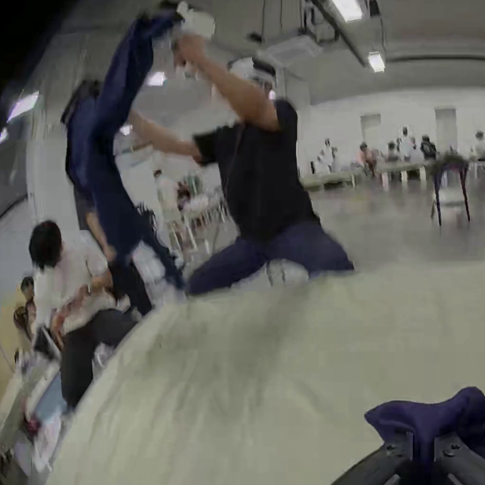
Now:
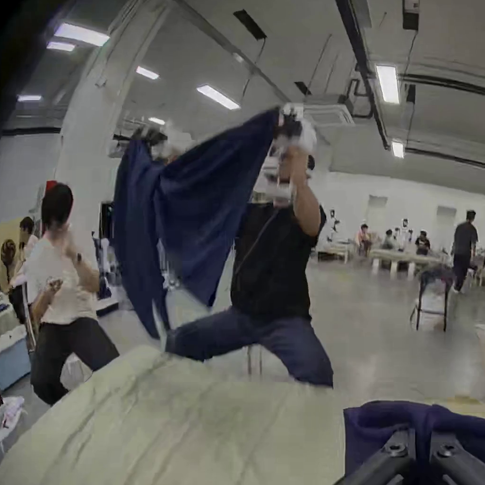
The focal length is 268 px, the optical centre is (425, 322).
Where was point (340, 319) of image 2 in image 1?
[361, 234]
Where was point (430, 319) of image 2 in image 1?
[452, 211]
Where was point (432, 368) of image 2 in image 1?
[464, 255]
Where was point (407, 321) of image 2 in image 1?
[428, 220]
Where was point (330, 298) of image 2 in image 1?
[346, 219]
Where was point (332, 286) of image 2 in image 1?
[346, 209]
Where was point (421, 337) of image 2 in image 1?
[446, 230]
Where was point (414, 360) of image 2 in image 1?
[443, 252]
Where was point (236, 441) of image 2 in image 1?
[261, 342]
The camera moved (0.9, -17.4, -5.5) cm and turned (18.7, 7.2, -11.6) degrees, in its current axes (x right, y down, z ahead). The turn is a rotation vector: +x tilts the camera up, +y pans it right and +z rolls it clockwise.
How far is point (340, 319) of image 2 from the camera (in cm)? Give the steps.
In image 1: (361, 234)
Lens distortion: too large to triangulate
Depth ≈ 300.1 cm
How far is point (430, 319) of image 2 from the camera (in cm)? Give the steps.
In image 1: (452, 211)
Lens distortion: too large to triangulate
Depth ≈ 306.5 cm
